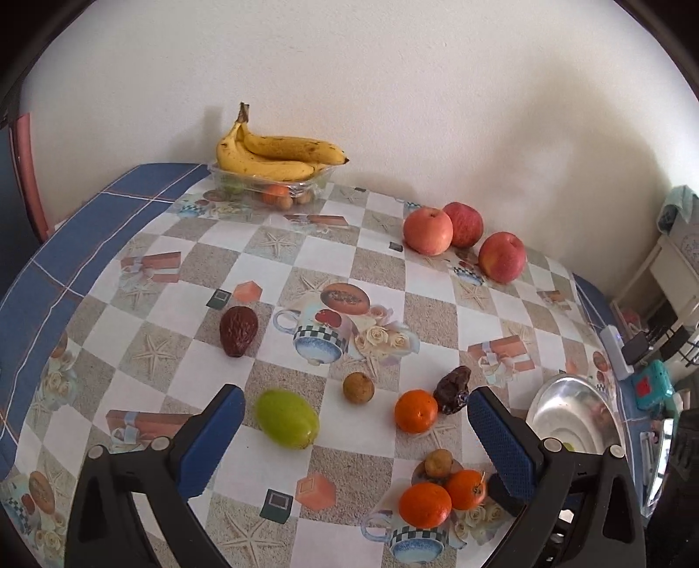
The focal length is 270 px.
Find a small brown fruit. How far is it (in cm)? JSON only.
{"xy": [358, 387], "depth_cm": 20.9}
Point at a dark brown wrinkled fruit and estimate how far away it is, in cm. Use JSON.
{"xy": [239, 322], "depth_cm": 21.5}
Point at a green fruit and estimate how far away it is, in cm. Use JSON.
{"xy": [287, 419], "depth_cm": 16.8}
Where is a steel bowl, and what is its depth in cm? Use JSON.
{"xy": [566, 409], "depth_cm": 25.0}
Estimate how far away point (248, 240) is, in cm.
31.7
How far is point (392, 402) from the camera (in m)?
0.229
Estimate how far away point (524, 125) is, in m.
0.326
